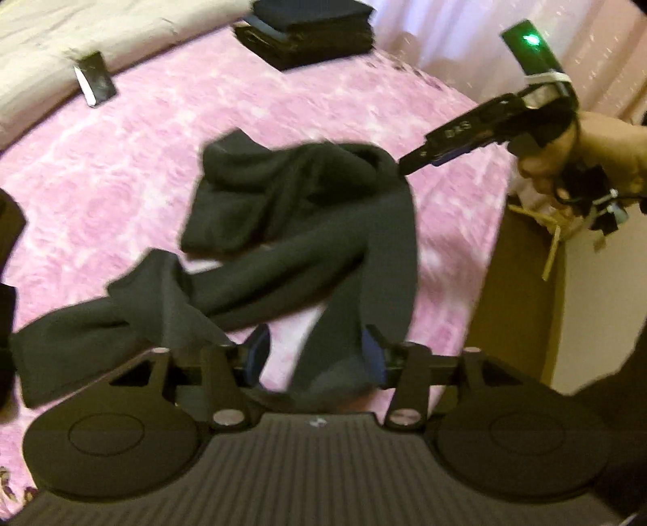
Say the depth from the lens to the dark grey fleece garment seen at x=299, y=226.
Roughly 393 millimetres.
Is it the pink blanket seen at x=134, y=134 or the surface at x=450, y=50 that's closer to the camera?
The pink blanket seen at x=134, y=134 is closest.
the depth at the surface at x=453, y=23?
The surface at x=453, y=23 sits about 919 millimetres away.
